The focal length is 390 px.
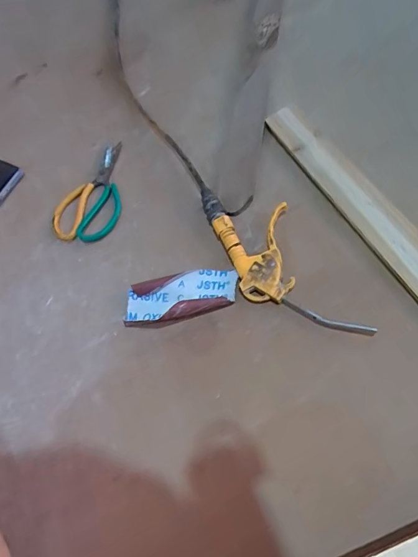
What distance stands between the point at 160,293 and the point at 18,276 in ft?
0.821

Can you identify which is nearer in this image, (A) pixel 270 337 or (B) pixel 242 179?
(A) pixel 270 337

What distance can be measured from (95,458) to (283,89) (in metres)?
0.557

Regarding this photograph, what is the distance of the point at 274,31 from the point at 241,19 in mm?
114

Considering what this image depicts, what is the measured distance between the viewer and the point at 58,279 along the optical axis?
1.818ft

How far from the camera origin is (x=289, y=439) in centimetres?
37.7

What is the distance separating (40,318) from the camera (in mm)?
529

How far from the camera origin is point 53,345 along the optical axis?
49.9 centimetres

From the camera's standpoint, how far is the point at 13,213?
0.634m

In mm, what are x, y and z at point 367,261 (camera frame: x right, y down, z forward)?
(178, -19, 433)

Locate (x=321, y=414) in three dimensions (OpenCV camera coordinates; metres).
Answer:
(0.110, 0.134, 0.378)

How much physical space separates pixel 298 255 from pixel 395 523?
0.284m

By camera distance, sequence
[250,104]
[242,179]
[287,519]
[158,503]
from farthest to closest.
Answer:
[250,104]
[242,179]
[158,503]
[287,519]

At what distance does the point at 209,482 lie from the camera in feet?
1.256

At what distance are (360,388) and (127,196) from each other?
0.417m

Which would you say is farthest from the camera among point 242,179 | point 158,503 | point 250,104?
point 250,104

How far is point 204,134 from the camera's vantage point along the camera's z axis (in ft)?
1.970

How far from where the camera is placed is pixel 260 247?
49.0 centimetres

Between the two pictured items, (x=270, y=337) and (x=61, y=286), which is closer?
(x=270, y=337)

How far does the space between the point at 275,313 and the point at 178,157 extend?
286 mm

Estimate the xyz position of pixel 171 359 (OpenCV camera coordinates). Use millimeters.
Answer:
(-44, 93, 448)

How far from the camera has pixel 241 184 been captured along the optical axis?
52.0cm

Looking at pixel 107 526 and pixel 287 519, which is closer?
pixel 287 519
